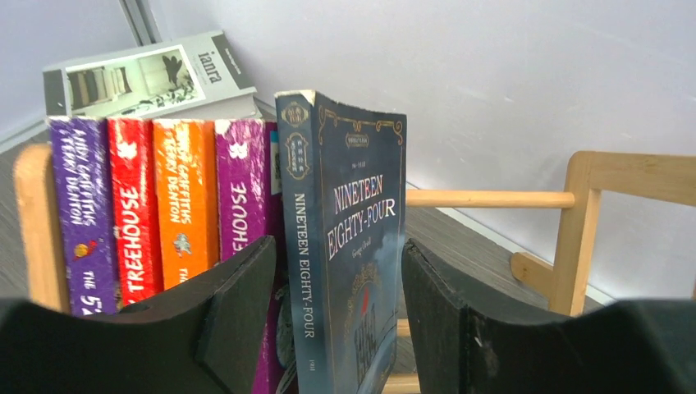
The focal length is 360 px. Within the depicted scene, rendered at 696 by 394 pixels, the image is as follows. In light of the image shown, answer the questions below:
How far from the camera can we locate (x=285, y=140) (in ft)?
0.480

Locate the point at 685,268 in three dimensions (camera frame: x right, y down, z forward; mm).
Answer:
(324, 64, 333)

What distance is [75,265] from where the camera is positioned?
149 millimetres

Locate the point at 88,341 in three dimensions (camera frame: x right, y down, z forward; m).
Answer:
(-0.033, 0.018, 0.045)

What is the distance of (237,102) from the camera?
42.0 centimetres

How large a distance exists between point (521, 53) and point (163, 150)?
0.951 ft

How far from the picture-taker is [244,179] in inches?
5.97

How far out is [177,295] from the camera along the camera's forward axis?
8.4cm

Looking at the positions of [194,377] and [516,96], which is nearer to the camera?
[194,377]

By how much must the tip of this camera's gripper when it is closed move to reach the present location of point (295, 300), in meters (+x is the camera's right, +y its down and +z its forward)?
(-0.018, 0.025, 0.003)

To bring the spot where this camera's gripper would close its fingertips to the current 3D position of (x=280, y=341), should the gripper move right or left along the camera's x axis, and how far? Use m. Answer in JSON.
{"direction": "left", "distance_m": 0.027}

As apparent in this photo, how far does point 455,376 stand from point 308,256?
8.4 cm

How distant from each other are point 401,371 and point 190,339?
30.5cm

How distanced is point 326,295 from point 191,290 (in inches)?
2.94

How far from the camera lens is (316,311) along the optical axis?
0.151 m

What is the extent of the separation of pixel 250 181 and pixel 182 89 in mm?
327

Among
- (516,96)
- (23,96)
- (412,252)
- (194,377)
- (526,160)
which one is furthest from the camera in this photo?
(23,96)

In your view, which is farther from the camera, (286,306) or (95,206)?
(286,306)

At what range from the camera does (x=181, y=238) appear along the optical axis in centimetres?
15.3

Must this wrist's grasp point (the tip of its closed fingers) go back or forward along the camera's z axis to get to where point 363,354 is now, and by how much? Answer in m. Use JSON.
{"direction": "forward", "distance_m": 0.047}

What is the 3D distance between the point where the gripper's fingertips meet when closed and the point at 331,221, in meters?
0.013

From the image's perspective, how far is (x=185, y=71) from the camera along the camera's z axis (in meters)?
0.438

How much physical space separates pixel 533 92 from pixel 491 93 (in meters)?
0.037

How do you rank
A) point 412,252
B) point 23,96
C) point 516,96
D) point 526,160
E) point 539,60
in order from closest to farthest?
point 412,252 < point 539,60 < point 516,96 < point 526,160 < point 23,96

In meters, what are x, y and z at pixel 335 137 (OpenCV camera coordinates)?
(-0.004, -0.030, 0.164)

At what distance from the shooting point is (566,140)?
321 millimetres

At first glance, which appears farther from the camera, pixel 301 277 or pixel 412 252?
pixel 301 277
